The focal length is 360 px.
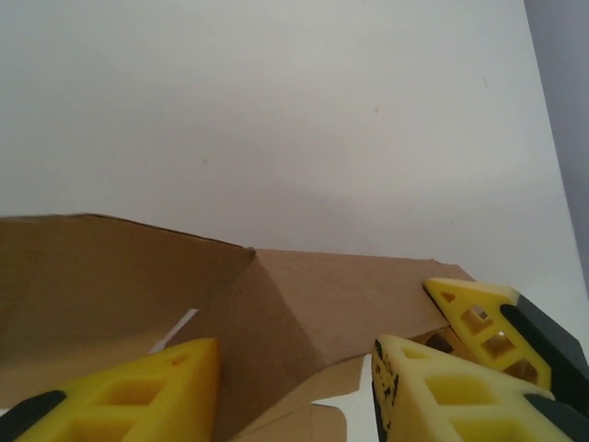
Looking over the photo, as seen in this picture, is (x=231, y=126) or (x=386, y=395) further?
(x=231, y=126)

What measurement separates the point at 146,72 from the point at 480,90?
389 millimetres

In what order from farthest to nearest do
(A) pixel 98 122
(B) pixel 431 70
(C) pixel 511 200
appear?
(C) pixel 511 200 > (B) pixel 431 70 > (A) pixel 98 122

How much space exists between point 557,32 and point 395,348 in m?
0.680

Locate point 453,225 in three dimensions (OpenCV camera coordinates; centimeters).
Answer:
(16.7, 0.4, 37.1)

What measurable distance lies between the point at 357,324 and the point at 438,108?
34.0 cm

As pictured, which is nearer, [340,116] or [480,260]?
[340,116]

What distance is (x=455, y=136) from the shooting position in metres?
0.391

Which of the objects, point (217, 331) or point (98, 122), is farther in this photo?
point (98, 122)

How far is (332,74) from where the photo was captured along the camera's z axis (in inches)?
11.95

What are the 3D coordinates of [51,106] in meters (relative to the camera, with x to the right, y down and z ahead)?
(-0.128, -0.061, 0.190)

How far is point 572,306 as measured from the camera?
19.81 inches

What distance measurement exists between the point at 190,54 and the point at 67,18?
69 millimetres

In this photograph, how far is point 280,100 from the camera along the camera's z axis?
10.67 inches

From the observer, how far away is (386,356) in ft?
0.258

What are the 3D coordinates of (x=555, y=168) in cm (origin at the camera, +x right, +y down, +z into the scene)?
(38.7, -7.8, 52.3)

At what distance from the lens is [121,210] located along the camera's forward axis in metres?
0.203

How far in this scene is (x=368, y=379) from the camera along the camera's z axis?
0.286 metres

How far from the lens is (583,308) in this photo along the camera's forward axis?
521mm

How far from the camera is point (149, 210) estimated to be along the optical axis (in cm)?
21.1

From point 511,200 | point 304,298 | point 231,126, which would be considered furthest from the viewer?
point 511,200

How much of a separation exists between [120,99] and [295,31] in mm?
153

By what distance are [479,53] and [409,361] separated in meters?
0.484
